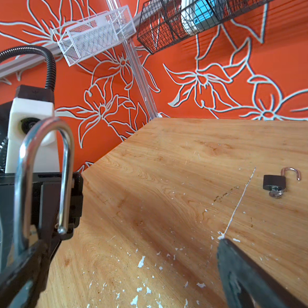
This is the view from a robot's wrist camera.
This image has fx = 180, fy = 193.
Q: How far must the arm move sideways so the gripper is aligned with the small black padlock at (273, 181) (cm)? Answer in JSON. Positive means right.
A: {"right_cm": 25.4}
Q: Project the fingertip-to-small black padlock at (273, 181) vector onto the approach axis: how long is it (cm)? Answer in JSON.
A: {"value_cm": 19.1}
